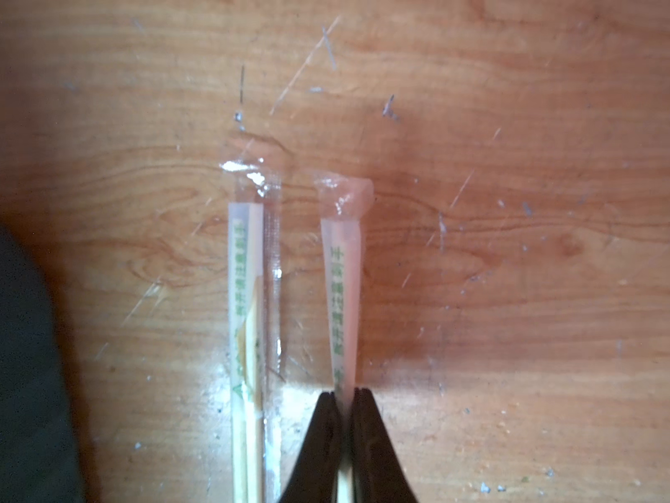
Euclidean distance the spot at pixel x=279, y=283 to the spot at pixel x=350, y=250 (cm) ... 2.9
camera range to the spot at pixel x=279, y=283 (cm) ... 10.4
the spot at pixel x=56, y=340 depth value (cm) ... 10.8
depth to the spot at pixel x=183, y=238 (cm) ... 10.4
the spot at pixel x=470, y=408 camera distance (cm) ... 10.9
